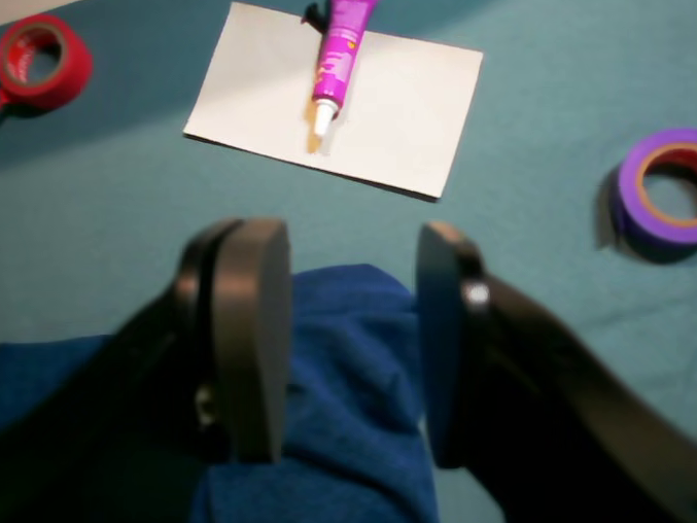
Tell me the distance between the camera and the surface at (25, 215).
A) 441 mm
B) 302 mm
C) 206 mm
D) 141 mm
B
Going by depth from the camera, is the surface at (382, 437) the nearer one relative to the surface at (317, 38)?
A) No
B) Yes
B
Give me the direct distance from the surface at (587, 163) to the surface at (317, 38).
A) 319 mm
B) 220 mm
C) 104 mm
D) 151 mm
D
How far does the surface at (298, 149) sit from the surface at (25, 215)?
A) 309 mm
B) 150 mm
B
